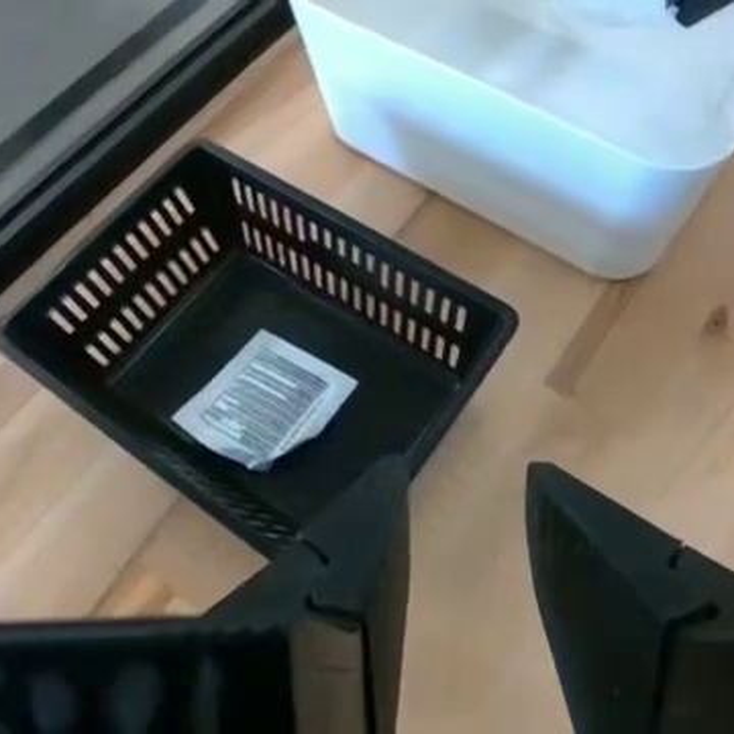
- Is advancing the gripper 40cm enough to take its fingertips past the small black slatted plastic bin seen at (229, 257)? Write 1 for yes and 0 for no.
- 1
- Which direction should the gripper move sideways to give the small black slatted plastic bin seen at (229, 257) a wide berth?
- Right
